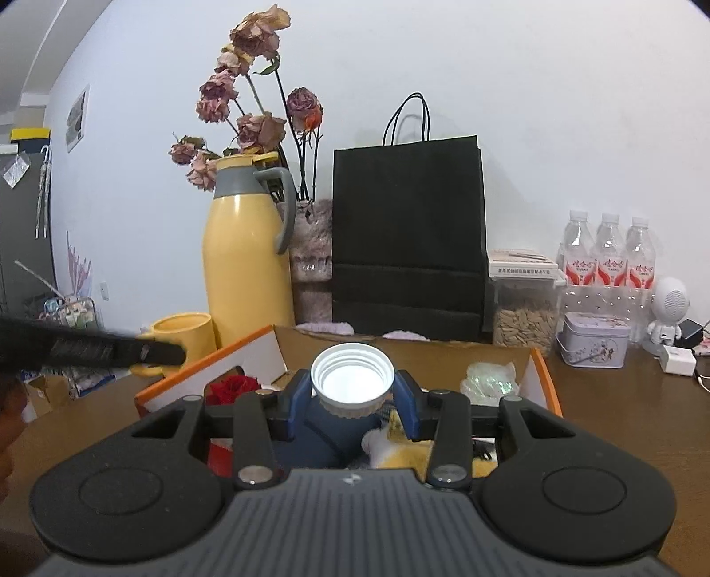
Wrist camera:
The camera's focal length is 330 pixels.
I want to know how far the spot at pixel (534,319) is from the camera. (Unit: centimetres) Tell me briefly.

Approximately 43.2 centimetres.

For the spot at pixel (470,287) and the spot at pixel (268,104), whose distance to the camera is larger? Tell me briefly.

The spot at pixel (268,104) is the farther one.

Which is nearer to the camera, would you say: the spot at pixel (178,44) or the spot at pixel (290,64)? Tell me briefly.

It's the spot at pixel (290,64).

